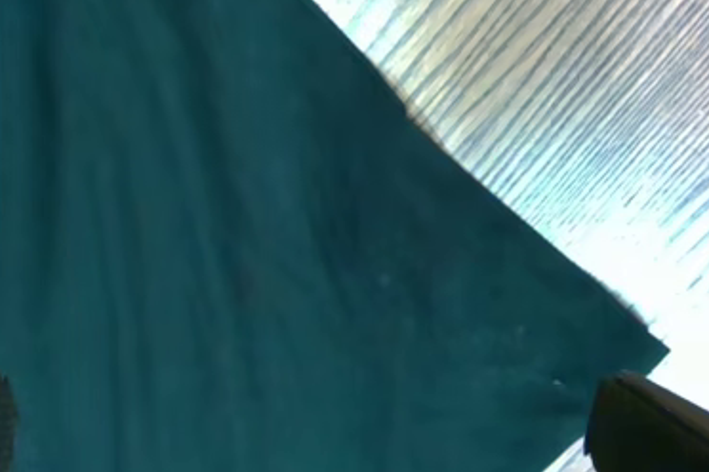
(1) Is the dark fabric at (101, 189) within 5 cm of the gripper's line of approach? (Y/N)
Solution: N
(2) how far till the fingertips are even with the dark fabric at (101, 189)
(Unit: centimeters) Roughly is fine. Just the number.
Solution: 20
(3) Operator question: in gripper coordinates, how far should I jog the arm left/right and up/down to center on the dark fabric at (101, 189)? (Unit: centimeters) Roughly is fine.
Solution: left by 10, then down by 6
